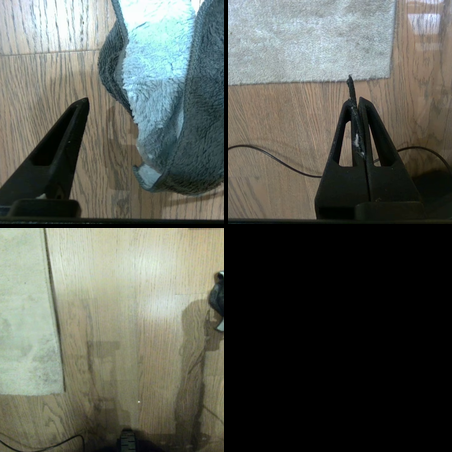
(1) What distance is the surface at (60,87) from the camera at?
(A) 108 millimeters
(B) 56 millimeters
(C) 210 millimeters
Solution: C
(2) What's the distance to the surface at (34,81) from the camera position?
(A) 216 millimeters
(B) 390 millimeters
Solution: A
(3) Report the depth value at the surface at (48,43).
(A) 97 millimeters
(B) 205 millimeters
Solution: B
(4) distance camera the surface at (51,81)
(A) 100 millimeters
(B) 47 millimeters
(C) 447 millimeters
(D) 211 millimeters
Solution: D
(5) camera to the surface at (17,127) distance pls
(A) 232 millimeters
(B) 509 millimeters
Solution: A
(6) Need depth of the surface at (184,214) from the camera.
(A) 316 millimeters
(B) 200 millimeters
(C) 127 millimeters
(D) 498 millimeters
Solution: B
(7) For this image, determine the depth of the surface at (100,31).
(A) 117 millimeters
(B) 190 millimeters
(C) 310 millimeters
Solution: B
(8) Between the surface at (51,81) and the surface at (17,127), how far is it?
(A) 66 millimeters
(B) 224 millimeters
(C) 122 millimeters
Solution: A
